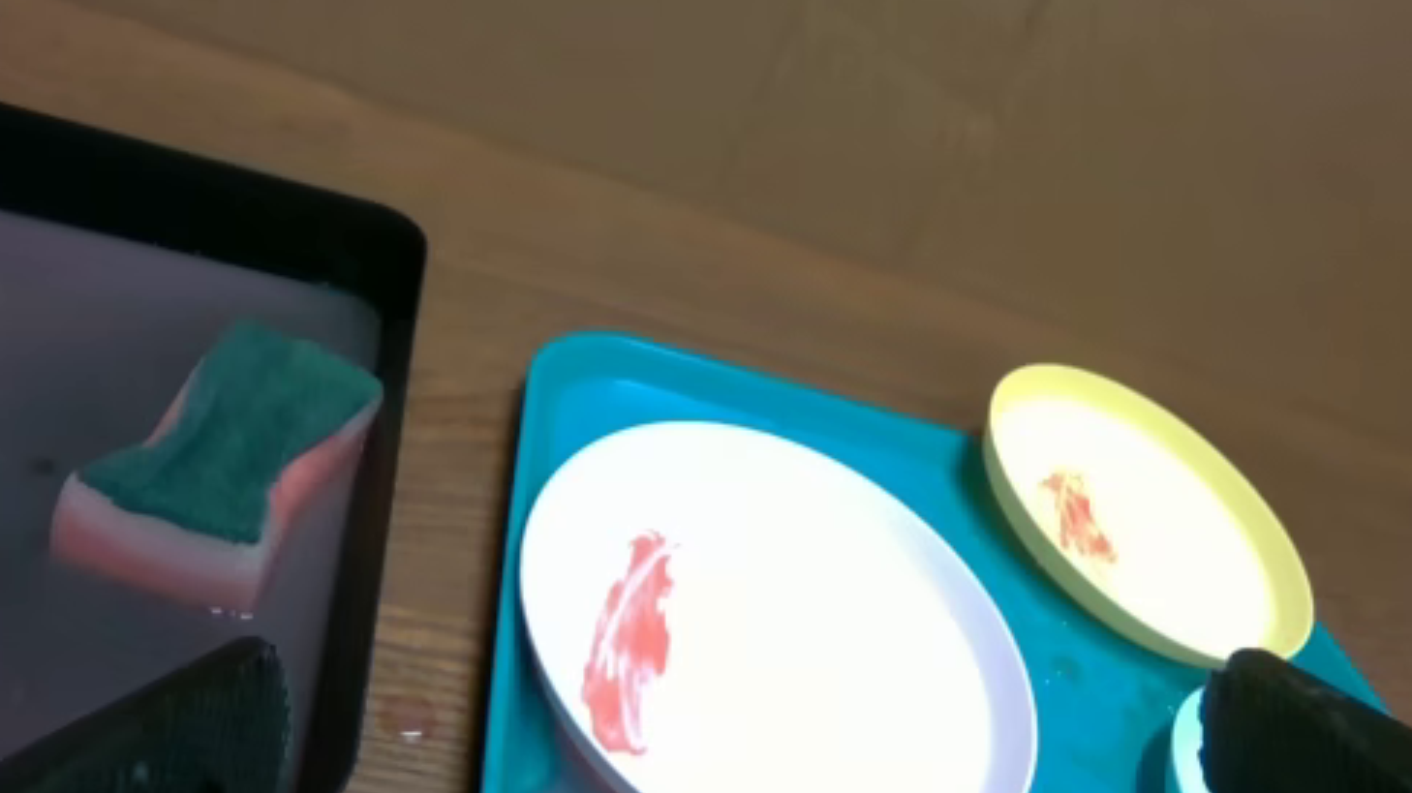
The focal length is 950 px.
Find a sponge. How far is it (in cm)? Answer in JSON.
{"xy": [175, 512], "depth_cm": 24.4}
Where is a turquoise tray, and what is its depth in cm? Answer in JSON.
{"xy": [608, 381], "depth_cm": 41.9}
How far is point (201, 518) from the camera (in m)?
0.25
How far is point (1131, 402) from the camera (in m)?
0.54
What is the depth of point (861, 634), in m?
0.35
